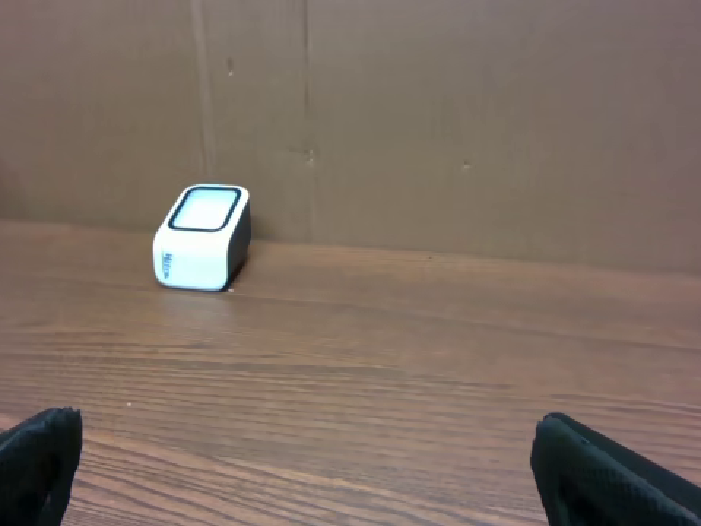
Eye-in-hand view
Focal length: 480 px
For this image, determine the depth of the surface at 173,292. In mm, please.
approximately 521mm
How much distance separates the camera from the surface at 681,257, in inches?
approximately 23.1in
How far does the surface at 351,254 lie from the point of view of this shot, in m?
approximately 0.620m
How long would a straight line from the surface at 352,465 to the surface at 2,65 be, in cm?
approximately 72.7cm
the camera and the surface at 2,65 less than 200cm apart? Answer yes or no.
yes
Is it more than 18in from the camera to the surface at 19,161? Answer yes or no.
yes
